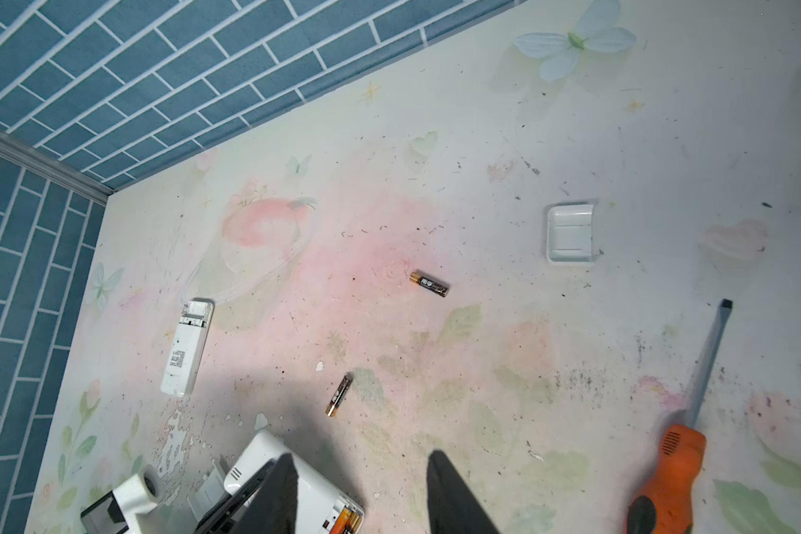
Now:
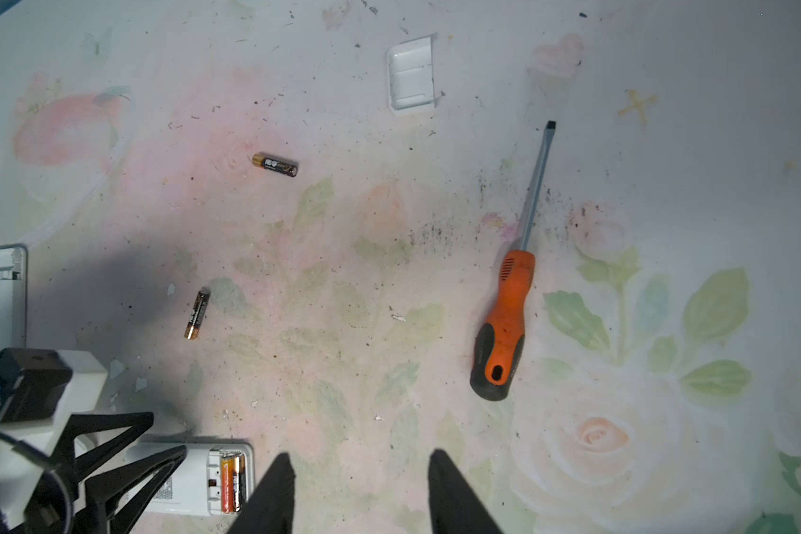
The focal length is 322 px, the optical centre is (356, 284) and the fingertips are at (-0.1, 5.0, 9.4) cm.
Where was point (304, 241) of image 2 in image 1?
[446, 356]
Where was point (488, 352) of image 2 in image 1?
[648, 531]
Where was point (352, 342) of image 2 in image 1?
[483, 466]
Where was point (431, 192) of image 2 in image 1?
[582, 340]
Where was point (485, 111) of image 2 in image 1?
[648, 276]
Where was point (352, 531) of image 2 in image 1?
out of view
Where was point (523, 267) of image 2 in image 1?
[692, 447]
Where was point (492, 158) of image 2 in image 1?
[654, 322]
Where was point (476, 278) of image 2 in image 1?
[628, 440]
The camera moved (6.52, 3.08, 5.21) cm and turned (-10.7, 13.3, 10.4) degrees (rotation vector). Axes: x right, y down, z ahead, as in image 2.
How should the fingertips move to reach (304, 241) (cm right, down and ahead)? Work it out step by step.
Same point in image 1: (446, 356)
Lens distortion: small
Corrected for the turn = (446, 356) rotated by (10.7, -13.3, -10.4) degrees = (374, 283)
Disparity in x = 374 - 304 = 70 px
Pixels from centre = 374 - 356 = 18 px
Depth = (focal length · move right - pixels from centre · move ahead) / disparity = (322 · 6.52 - 18 · 5.21) / 70 = (2099.44 - 93.78) / 70 = 2005.66 / 70 = 28.7 cm
Right of the camera ≈ -4.6 cm
Down from the camera ≈ -3.6 cm
From the fingertips = (right, down, depth) - fingertips = (-4.6, -3.6, 28.7) - (-0.1, 5.0, 9.4) = (-4.5, -8.6, 19.3) cm
Would the fingertips close on that exact spot? no
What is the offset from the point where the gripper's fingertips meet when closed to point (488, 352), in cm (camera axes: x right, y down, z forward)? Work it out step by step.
Same point in image 1: (648, 531)
Lens distortion: small
Corrected for the turn = (648, 531) rotated by (10.7, -13.3, -10.4) degrees = (540, 382)
Disparity in x = 540 - 488 = 52 px
Pixels from centre = 540 - 356 = 184 px
Depth = (focal length · move right - pixels from centre · move ahead) / disparity = (322 · 6.52 - 184 · 5.21) / 52 = (2099.44 - 958.64) / 52 = 1140.8 / 52 = 21.9 cm
Right of the camera ≈ 9.0 cm
Down from the camera ≈ 4.3 cm
From the fingertips = (right, down, depth) - fingertips = (9.0, 4.3, 21.9) - (-0.1, 5.0, 9.4) = (9.1, -0.7, 12.5) cm
Would the fingertips close on that exact spot? no
